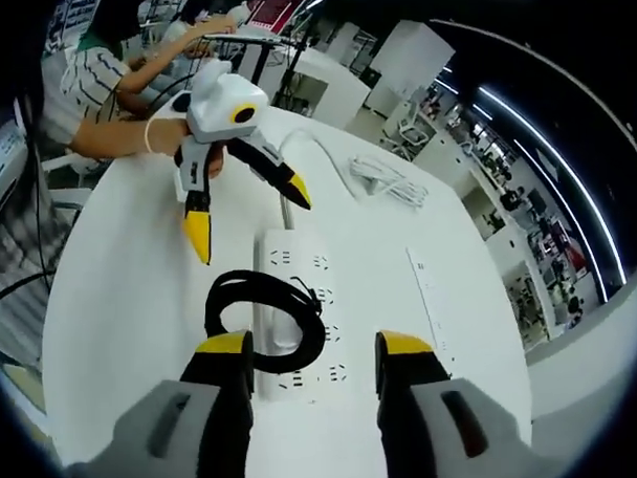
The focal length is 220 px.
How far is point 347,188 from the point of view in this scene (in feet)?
1.525

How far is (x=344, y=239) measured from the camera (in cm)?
36.6

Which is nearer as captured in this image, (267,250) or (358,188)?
(267,250)

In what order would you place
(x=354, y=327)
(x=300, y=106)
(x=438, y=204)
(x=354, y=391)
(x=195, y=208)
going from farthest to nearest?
(x=300, y=106) > (x=438, y=204) > (x=354, y=327) > (x=354, y=391) > (x=195, y=208)

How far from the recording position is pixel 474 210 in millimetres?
2440

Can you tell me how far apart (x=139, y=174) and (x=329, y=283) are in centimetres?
33.3

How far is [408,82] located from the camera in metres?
3.112

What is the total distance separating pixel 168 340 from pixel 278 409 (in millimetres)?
134

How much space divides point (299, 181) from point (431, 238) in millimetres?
395

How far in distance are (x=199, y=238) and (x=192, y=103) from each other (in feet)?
0.473

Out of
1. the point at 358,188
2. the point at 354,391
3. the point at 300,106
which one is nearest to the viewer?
the point at 354,391

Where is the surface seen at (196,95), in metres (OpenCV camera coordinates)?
(-0.123, -0.145, 0.164)

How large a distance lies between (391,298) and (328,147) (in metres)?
0.403

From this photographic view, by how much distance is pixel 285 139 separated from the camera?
1.551 feet

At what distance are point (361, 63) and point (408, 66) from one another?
1.448 meters

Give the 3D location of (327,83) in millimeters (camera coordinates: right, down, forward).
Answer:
(86, -1411, 1641)

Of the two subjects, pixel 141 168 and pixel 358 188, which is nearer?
pixel 141 168

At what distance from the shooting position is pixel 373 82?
3291mm

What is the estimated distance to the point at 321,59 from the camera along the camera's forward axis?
191.9 centimetres

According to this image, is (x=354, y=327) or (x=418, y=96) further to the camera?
(x=418, y=96)

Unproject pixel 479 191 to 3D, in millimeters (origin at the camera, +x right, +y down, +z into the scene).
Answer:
(2065, -609, 2235)

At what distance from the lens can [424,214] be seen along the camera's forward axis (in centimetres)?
57.5

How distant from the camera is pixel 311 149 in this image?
49.8cm
